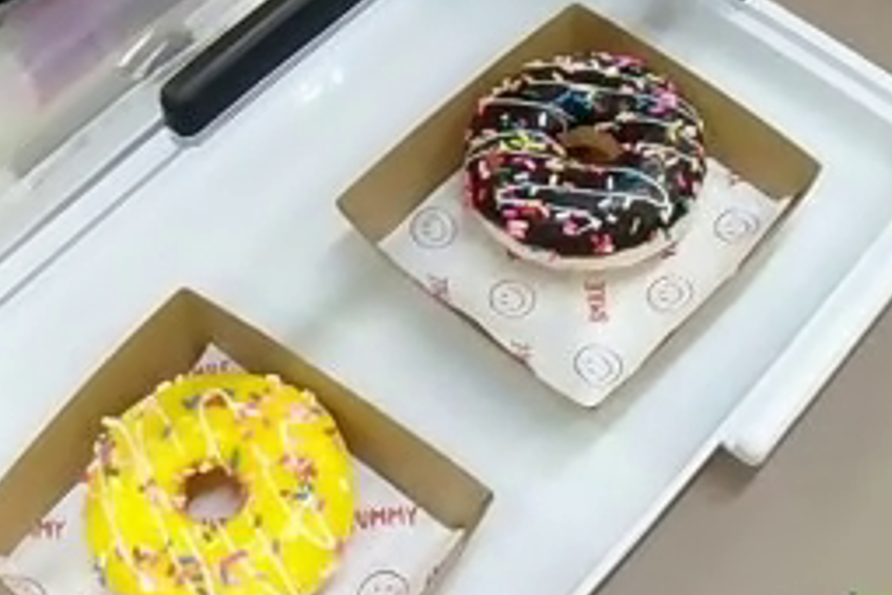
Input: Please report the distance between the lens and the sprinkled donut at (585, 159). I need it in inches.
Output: Roughly 18.7 in from the viewpoint.
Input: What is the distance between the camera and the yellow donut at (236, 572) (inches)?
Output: 15.8 in.
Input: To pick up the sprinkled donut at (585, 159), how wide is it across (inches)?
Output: Around 3.6 in, I'd say.
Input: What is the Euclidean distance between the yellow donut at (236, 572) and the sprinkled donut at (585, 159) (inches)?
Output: About 7.9 in.
